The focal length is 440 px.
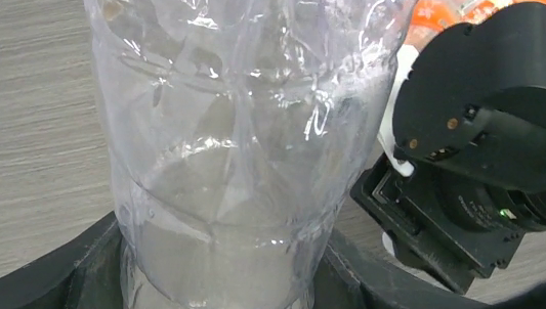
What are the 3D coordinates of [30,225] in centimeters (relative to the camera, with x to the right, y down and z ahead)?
(-20.3, 5.9, 34.7)

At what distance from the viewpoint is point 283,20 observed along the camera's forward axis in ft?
0.28

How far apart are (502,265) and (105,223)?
25.7cm

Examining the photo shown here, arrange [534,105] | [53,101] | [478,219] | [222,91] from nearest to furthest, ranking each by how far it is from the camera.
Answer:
1. [222,91]
2. [534,105]
3. [478,219]
4. [53,101]

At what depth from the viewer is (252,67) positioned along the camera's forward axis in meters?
0.09

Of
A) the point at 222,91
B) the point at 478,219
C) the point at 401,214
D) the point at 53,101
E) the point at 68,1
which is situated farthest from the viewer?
the point at 68,1

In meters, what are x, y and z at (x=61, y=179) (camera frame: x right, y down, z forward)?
(-0.183, 0.022, 0.364)

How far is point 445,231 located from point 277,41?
8.57 inches

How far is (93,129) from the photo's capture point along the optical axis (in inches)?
15.13

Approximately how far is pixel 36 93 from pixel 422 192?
33.7 centimetres

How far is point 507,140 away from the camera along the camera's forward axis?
169 millimetres

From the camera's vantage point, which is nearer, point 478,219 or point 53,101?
point 478,219

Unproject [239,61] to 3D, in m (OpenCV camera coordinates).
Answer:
(-0.007, -0.018, 0.086)

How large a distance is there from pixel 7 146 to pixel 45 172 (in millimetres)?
43

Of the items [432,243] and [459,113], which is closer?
[459,113]

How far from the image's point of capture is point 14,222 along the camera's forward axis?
0.34 m

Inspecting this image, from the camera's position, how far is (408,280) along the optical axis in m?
0.09

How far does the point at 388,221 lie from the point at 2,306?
0.804 ft

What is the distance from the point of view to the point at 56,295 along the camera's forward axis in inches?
2.87

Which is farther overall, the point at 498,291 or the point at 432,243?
the point at 498,291

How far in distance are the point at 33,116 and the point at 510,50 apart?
14.63 inches

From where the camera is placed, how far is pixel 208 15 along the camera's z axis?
0.09 m

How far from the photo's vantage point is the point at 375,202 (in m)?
0.28
